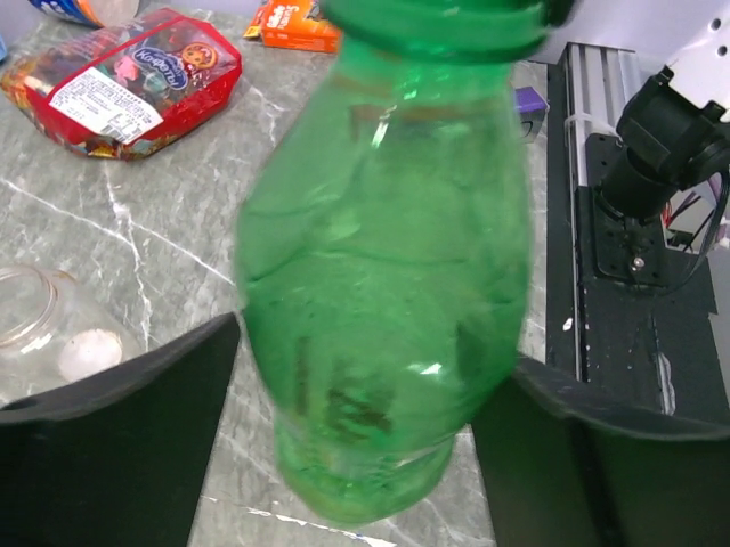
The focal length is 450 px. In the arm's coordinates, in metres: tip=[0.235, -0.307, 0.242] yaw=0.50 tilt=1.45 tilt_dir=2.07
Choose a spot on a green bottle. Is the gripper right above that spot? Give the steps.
Green bottle: pixel (346, 333)
Going straight down, the gripper lands at: (353, 460)
Error right in the picture: about 0.002 m
Error up in the picture: about -0.033 m (measured in the arm's xy plane; from this camera angle, the point appears above the landing spot)
Picture right, in the arm's axes = (cos(yaw), sin(yaw)) = (cos(0.50), sin(0.50)) = (0.878, 0.479)
Picture up, in the arm's axes = (-sin(yaw), cos(yaw)) = (-0.479, 0.878)
Move = error right * picture right + error up * picture up = 0.002 * (0.878, 0.479) + (-0.033) * (-0.479, 0.878) = (0.018, -0.028) m
Goal = tip + move = (0.235, -0.307) + (0.018, -0.028) = (0.253, -0.335) m
Distance to move = sqrt(0.018^2 + (-0.028)^2) = 0.033 m
Lined up (within 0.02 m)? 0.033 >= 0.02, so no
